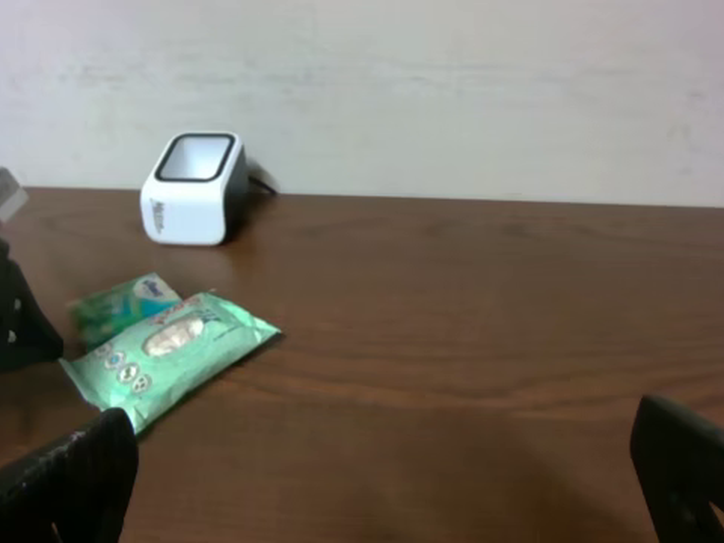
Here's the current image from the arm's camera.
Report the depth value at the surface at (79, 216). 578 millimetres
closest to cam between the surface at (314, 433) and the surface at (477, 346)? the surface at (314, 433)
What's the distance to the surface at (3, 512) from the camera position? 64 millimetres
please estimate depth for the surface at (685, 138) 517 millimetres
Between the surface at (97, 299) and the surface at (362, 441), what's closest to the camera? the surface at (362, 441)
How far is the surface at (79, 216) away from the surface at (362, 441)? 469 millimetres
